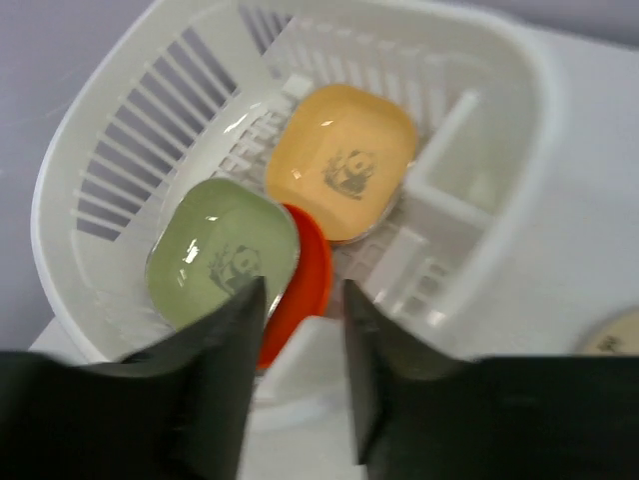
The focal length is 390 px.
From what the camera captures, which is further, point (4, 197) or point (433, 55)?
point (4, 197)

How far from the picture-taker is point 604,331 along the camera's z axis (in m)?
0.288

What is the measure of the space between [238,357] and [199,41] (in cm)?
43.0

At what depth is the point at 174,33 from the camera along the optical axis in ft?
1.338

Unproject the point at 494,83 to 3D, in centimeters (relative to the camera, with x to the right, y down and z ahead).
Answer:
(12.0, -11.1, 26.6)

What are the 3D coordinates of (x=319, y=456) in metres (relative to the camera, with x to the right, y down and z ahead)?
(-0.001, 0.184, 0.340)

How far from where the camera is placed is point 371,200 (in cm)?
37.4

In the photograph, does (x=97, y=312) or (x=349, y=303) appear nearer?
(x=349, y=303)

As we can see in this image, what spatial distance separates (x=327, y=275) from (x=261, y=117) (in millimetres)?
264

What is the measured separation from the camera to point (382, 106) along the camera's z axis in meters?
0.375

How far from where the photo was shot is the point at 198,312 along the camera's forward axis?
35.0 centimetres

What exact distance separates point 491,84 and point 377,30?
109 millimetres

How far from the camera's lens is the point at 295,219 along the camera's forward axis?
34.3 cm

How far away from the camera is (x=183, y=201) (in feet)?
1.234

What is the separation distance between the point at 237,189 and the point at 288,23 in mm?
180

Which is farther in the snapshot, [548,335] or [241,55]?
[241,55]

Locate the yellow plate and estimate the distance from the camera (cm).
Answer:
(341, 161), 40.4 cm

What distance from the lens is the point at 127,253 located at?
411 millimetres
